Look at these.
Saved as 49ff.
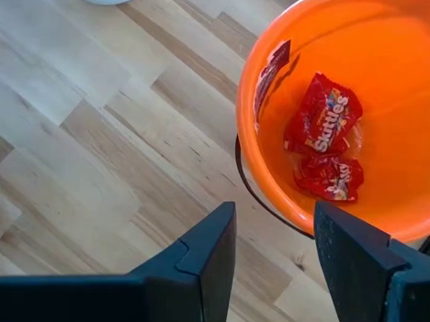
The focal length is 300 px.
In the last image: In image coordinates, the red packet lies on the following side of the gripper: right.
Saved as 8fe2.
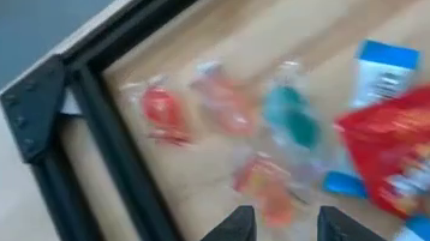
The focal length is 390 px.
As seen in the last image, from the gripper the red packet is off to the right.
